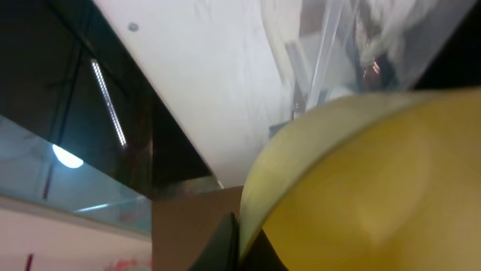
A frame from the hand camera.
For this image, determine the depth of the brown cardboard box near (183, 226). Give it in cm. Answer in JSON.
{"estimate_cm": 128.7}
